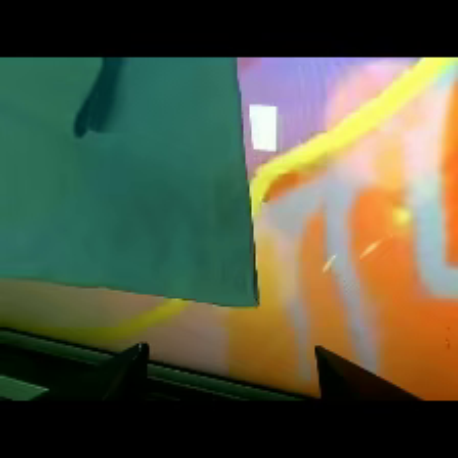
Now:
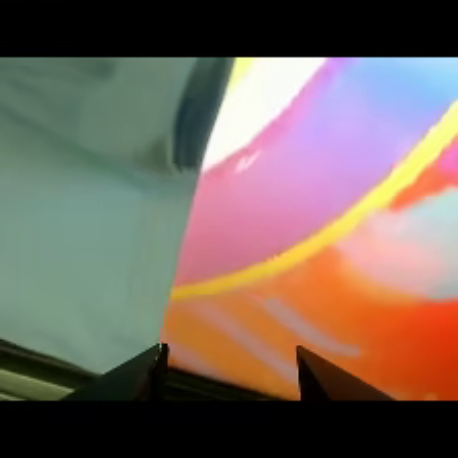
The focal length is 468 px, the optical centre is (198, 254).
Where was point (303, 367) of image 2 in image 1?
on the gripper
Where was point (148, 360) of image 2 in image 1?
on the gripper
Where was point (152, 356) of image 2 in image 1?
on the gripper
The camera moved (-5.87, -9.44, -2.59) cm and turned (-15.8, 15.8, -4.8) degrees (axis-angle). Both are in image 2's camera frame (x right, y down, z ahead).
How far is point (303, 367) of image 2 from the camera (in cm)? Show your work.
Same point in image 1: it moves with the camera, so can't triangulate
Estimated depth ≈ 17.8 cm
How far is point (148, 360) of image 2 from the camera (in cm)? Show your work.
Same point in image 1: it moves with the camera, so can't triangulate
Estimated depth ≈ 17.2 cm
